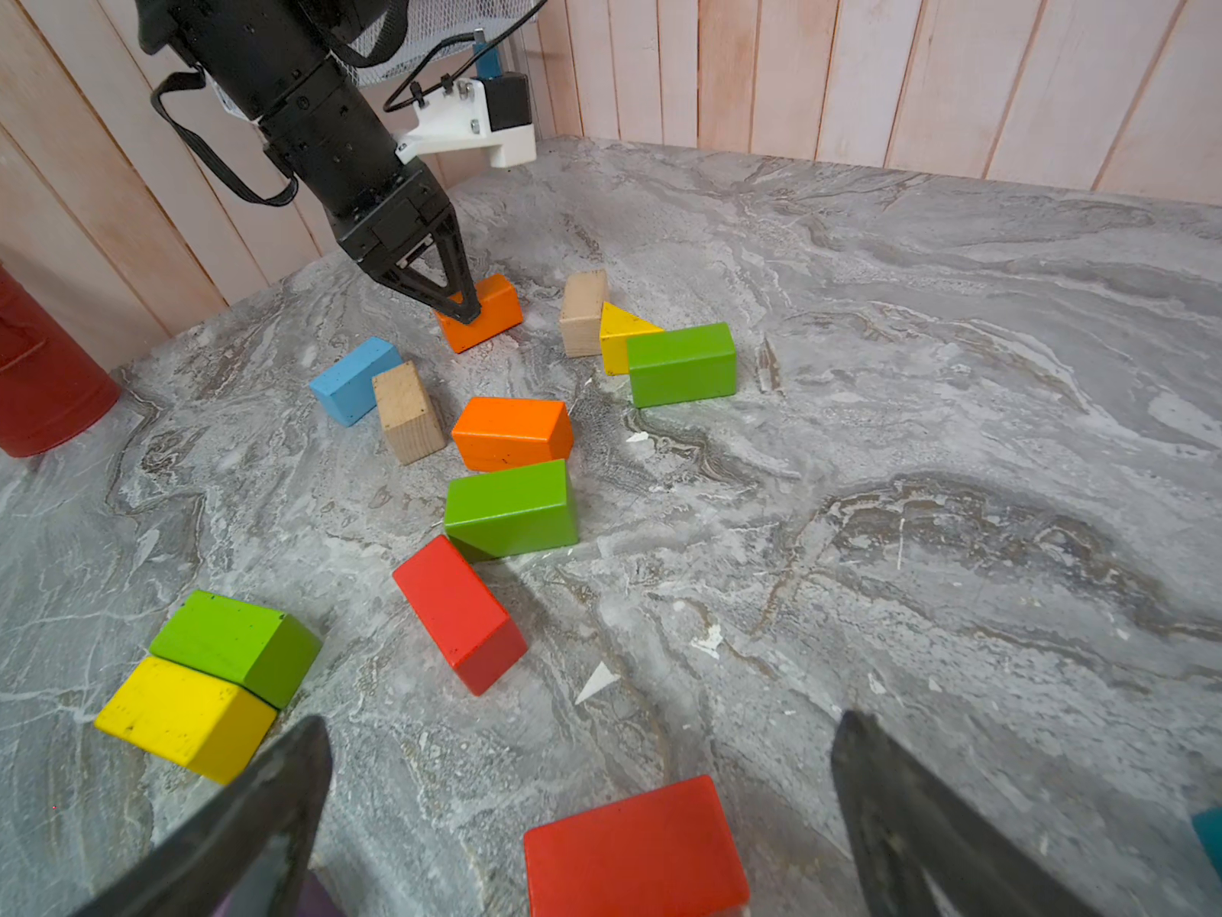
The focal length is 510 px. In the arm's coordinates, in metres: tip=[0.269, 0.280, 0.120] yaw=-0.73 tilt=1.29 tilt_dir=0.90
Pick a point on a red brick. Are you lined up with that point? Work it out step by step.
Red brick: at (470, 625)
Spot straight below the gripper: (639, 848)
Error right in the picture ≈ -0.063 m
Error up in the picture ≈ 0.071 m
Picture right, in the arm's axes = (cos(yaw), sin(yaw)) = (cos(-0.73), sin(-0.73)) = (0.745, -0.667)
Picture up, in the arm's axes = (-sin(yaw), cos(yaw)) = (0.667, 0.745)
Move = error right × picture right + error up × picture up = -0.063 × (0.745, -0.667) + 0.071 × (0.667, 0.745) = (0.000, 0.095) m
Goal = tip + move = (0.269, 0.280) + (0.000, 0.095) = (0.269, 0.375) m
Distance to move = √(0.000² + 0.095²) = 0.095 m
Lined up (within 0.02 m)? 0.095 ≥ 0.02, so no
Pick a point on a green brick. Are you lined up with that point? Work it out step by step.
Green brick: at (510, 510)
Spot straight below the gripper: (639, 848)
Error right in the picture ≈ -0.051 m
Error up in the picture ≈ 0.123 m
Picture right, in the arm's axes = (cos(yaw), sin(yaw)) = (cos(-0.73), sin(-0.73)) = (0.745, -0.667)
Picture up, in the arm's axes = (-sin(yaw), cos(yaw)) = (0.667, 0.745)
Move = error right × picture right + error up × picture up = -0.051 × (0.745, -0.667) + 0.123 × (0.667, 0.745) = (0.044, 0.126) m
Goal = tip + move = (0.269, 0.280) + (0.044, 0.126) = (0.313, 0.406) m
Distance to move = √(0.044² + 0.126²) = 0.133 m
Lined up (within 0.02 m)? 0.133 ≥ 0.02, so no
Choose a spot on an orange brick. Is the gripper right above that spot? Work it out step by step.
Orange brick: at (510, 431)
Spot straight below the gripper: (639, 848)
Error right in the picture ≈ -0.056 m
Error up in the picture ≈ 0.174 m
Picture right, in the arm's axes = (cos(yaw), sin(yaw)) = (cos(-0.73), sin(-0.73)) = (0.745, -0.667)
Picture up, in the arm's axes = (-sin(yaw), cos(yaw)) = (0.667, 0.745)
Move = error right × picture right + error up × picture up = -0.056 × (0.745, -0.667) + 0.174 × (0.667, 0.745) = (0.074, 0.167) m
Goal = tip + move = (0.269, 0.280) + (0.074, 0.167) = (0.343, 0.447) m
Distance to move = √(0.074² + 0.167²) = 0.183 m
Lined up (within 0.02 m)? 0.183 ≥ 0.02, so no
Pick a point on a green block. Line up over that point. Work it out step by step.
Green block: at (240, 641)
Spot straight below the gripper: (639, 848)
Error right in the picture ≈ -0.166 m
Error up in the picture ≈ 0.073 m
Picture right, in the arm's axes = (cos(yaw), sin(yaw)) = (cos(-0.73), sin(-0.73)) = (0.745, -0.667)
Picture up, in the arm's axes = (-sin(yaw), cos(yaw)) = (0.667, 0.745)
Move = error right × picture right + error up × picture up = -0.166 × (0.745, -0.667) + 0.073 × (0.667, 0.745) = (-0.075, 0.165) m
Goal = tip + move = (0.269, 0.280) + (-0.075, 0.165) = (0.194, 0.445) m
Distance to move = √((-0.075)² + 0.165²) = 0.181 m
Already lined up (within 0.02 m)? 0.181 ≥ 0.02, so no
